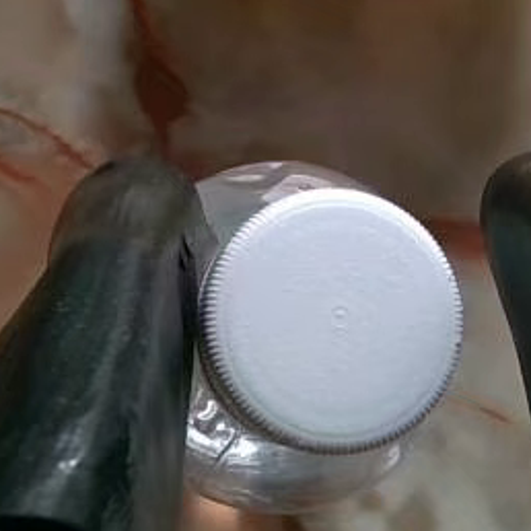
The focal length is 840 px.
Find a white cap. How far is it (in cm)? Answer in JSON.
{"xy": [330, 299], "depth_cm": 8.9}
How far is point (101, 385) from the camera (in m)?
0.06
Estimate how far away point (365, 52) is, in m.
0.25
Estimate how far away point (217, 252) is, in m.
0.10
